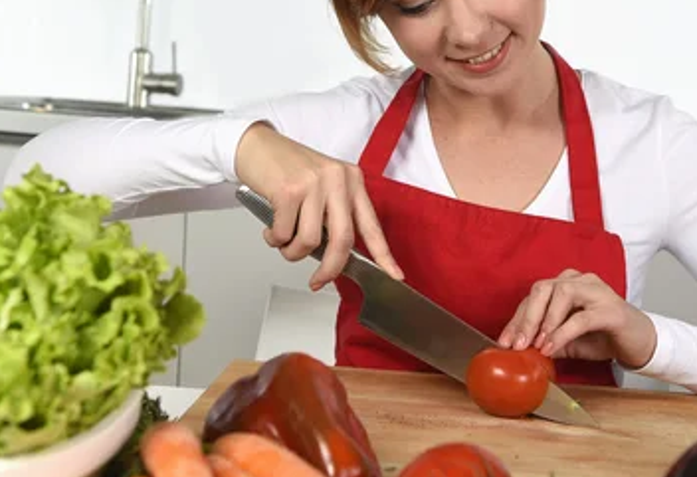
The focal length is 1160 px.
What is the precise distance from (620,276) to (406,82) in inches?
16.6

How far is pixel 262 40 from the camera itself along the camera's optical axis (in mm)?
2807

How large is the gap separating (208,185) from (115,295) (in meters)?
0.72

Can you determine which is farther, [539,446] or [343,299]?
[343,299]

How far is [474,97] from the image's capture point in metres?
1.56

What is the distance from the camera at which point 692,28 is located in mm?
2576

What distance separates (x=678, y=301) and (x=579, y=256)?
837 millimetres

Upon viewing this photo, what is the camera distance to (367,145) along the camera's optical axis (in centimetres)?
153

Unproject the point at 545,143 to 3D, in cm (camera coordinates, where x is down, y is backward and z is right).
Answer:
(-13, -153, 26)

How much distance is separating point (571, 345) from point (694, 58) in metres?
1.56

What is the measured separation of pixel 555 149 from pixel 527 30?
0.69ft

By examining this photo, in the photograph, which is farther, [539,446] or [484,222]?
[484,222]

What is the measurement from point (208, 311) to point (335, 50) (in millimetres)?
791

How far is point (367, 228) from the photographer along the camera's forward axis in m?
1.14

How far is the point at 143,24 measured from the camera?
275 cm

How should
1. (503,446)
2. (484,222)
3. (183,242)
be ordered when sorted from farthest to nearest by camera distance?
(183,242)
(484,222)
(503,446)

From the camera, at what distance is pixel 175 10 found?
2841 mm

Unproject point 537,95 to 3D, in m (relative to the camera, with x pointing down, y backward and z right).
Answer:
(-0.19, -1.56, 0.26)

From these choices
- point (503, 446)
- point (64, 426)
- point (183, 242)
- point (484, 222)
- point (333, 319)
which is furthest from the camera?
point (183, 242)

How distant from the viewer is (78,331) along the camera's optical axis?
0.70 meters

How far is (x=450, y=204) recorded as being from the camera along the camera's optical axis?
1.41 m

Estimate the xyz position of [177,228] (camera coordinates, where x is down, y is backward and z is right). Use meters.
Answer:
(-0.02, -2.32, -0.33)

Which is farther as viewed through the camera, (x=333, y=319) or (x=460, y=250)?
(x=333, y=319)
